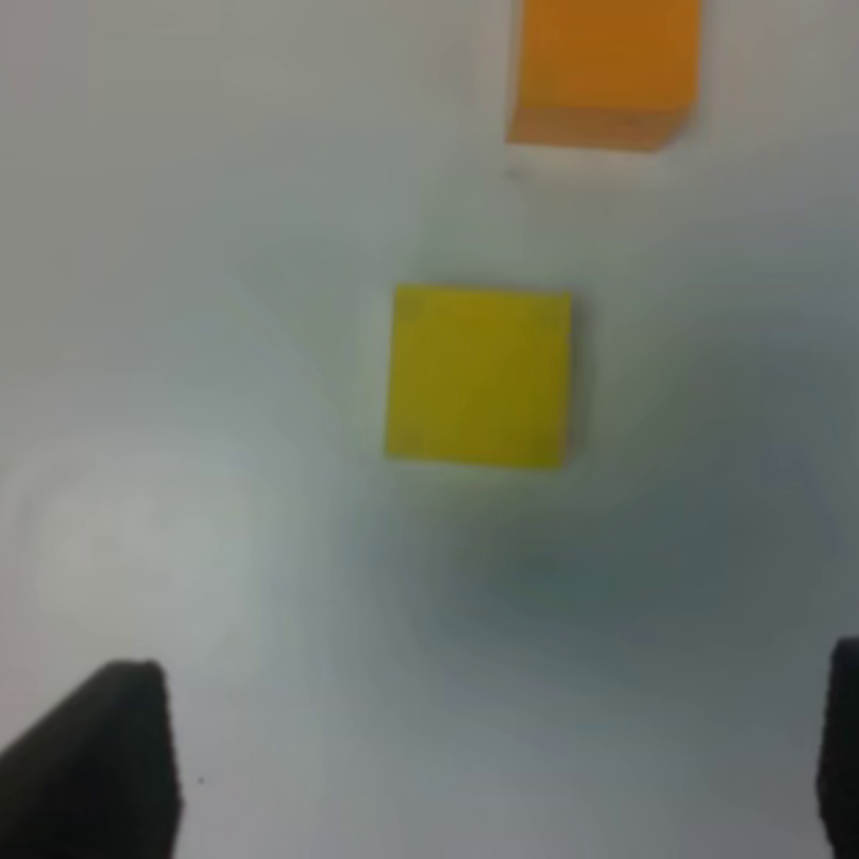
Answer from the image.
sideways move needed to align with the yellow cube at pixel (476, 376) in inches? 0.3 inches right
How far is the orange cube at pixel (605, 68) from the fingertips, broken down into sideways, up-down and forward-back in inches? 1.5 inches right, then 2.1 inches up, then 6.4 inches forward
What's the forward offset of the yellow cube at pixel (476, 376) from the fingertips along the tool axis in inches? 5.2 inches
